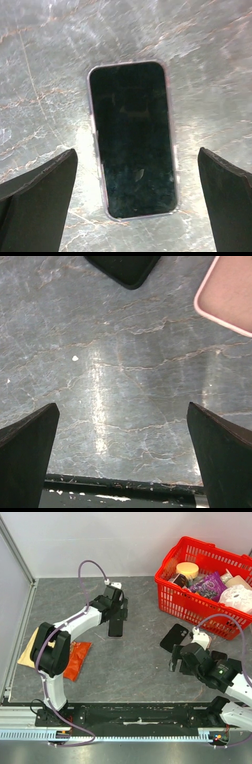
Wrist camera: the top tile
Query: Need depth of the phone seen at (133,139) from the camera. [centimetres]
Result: Approx. 21.5cm
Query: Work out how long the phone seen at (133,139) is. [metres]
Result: Approx. 0.154m
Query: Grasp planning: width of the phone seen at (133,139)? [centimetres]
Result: Approx. 7.7cm
